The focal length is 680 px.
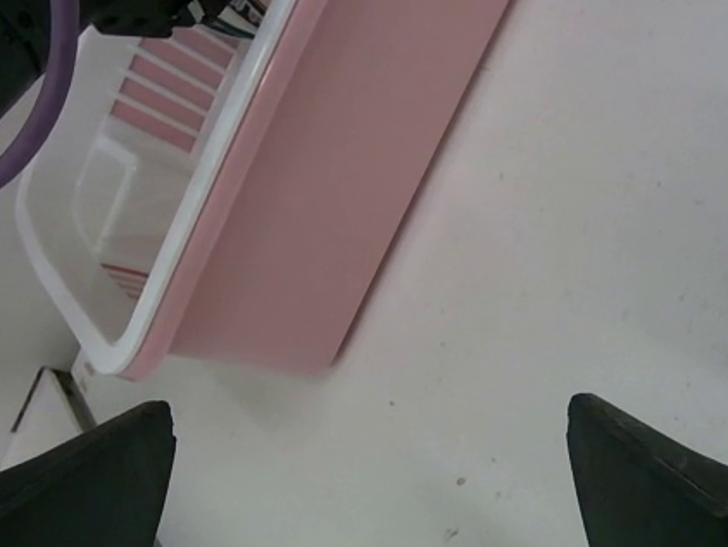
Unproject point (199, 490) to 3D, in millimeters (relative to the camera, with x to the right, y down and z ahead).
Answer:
(-127, 168, 520)

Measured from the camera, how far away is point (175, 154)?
59.9 centimetres

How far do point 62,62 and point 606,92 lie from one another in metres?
0.257

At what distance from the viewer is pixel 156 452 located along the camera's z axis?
13.8 centimetres

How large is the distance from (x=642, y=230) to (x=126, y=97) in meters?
0.434

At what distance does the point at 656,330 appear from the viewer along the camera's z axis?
0.974ft

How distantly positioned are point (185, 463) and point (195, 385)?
0.210 ft

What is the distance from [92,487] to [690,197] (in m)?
0.283

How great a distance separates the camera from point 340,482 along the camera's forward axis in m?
0.413

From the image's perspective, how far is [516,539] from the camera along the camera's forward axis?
1.030 feet

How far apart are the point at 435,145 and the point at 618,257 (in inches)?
5.79

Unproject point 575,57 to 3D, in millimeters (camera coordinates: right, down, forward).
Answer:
(117, -118, 379)

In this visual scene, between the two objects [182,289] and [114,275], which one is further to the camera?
[114,275]

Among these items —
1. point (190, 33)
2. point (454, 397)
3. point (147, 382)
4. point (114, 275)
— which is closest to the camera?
point (454, 397)

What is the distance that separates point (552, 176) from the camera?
366 mm

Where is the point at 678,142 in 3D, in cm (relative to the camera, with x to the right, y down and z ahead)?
(14.8, -6.1, 31.8)

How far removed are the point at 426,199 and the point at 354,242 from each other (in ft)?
0.190

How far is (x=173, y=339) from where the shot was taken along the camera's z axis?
350 mm

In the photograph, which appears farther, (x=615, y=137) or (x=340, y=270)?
(x=340, y=270)

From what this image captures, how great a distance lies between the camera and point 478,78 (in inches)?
16.94

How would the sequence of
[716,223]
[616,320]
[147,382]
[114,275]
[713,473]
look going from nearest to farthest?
[713,473] → [716,223] → [616,320] → [114,275] → [147,382]

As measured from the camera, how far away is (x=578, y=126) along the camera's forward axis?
0.363 metres

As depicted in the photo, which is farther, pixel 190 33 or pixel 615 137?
pixel 190 33
